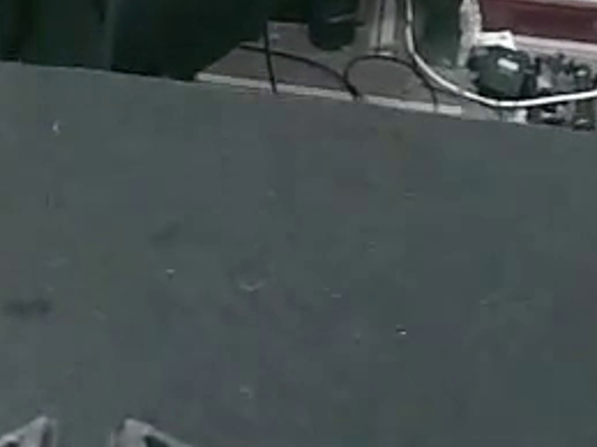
the point at column 575, row 201 distance from viewpoint: 32.5 cm
camera-to-point at column 229, row 134 distance: 33.3 cm
camera-to-point at column 47, row 372 distance: 27.2 cm
distance the point at column 305, row 376 to the point at column 229, row 134: 9.1 cm
